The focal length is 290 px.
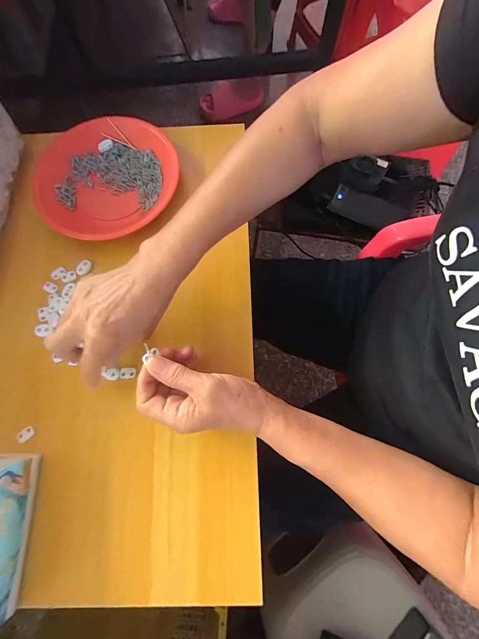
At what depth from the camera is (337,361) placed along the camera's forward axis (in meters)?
0.501

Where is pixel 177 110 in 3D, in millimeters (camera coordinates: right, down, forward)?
(-247, -834, 1144)

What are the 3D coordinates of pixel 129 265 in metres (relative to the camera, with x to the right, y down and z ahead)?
(-0.108, -0.053, 0.282)

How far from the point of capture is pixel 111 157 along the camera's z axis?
419mm

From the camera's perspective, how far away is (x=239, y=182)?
0.280 metres

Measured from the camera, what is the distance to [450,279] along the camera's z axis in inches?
8.44

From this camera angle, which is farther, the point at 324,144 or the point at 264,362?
the point at 264,362

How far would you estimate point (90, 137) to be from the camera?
420 millimetres

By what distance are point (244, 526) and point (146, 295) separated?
0.253m

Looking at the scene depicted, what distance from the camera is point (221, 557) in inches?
11.33

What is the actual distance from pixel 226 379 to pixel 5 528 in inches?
9.80

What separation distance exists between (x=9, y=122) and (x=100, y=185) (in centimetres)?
14.3

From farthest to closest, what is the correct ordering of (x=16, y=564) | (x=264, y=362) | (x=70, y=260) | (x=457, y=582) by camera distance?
(x=264, y=362) → (x=70, y=260) → (x=16, y=564) → (x=457, y=582)

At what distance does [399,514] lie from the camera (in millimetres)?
249

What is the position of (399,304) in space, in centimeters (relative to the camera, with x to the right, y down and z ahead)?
(17.7, -1.7, 31.7)

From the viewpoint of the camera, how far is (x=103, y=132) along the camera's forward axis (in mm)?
420

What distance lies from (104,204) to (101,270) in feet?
0.308

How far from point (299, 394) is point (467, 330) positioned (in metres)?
0.664

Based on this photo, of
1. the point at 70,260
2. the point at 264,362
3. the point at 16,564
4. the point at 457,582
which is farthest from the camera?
the point at 264,362

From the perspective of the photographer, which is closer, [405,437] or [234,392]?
[234,392]

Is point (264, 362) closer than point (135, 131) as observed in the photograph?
No

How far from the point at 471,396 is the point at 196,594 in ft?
1.006

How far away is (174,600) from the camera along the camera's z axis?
0.278 meters
